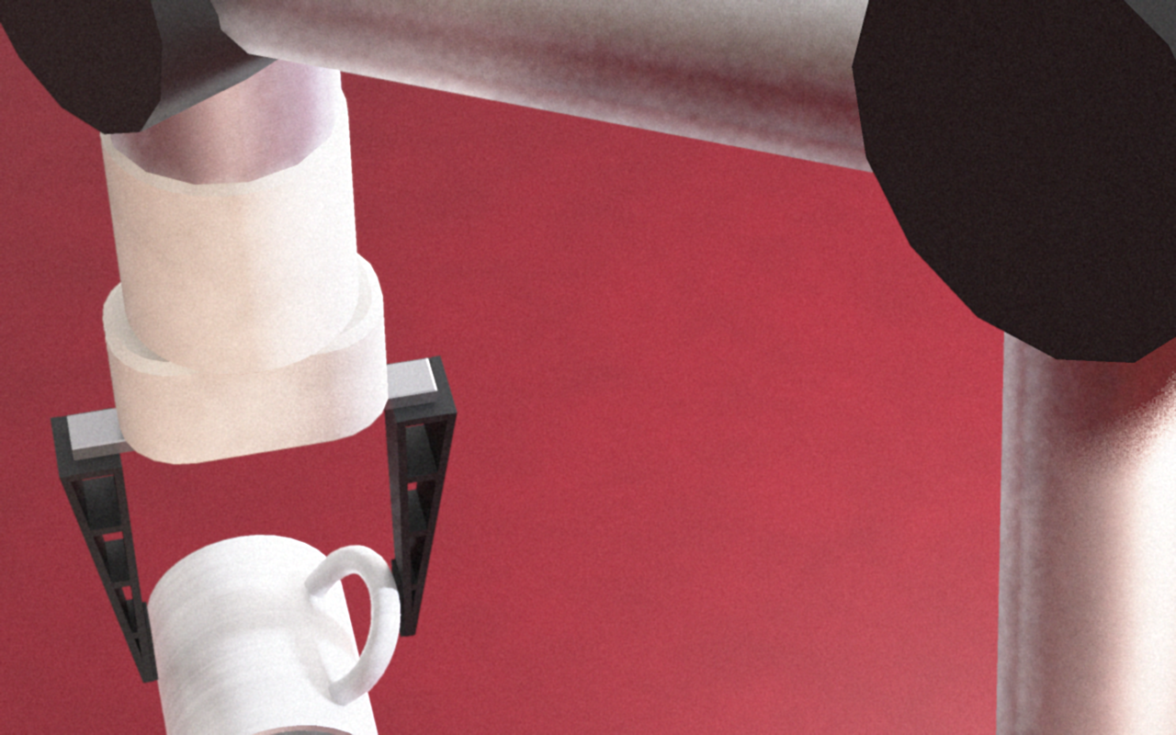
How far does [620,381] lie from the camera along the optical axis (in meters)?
1.727

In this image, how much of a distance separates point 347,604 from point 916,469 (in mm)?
338

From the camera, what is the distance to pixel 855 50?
0.583 m

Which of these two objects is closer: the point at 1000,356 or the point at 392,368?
the point at 392,368

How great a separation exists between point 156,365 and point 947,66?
39.8cm

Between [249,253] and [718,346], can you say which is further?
[718,346]

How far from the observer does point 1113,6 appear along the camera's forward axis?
52.6 cm

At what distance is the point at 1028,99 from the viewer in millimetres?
553

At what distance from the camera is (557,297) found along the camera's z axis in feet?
5.902

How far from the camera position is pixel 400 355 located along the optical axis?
175.7 cm

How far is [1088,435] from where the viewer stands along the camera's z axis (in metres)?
0.607

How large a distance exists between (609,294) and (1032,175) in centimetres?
124.0

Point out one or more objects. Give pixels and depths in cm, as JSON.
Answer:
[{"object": "mug", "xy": [269, 639], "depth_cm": 102.5}]

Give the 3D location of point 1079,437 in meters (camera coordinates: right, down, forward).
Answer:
(0.105, 0.015, 0.609)

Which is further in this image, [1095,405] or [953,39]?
[1095,405]

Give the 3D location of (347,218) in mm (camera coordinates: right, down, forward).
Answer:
(-75, -46, 886)

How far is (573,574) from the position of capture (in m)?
1.588

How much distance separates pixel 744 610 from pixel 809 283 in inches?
12.17
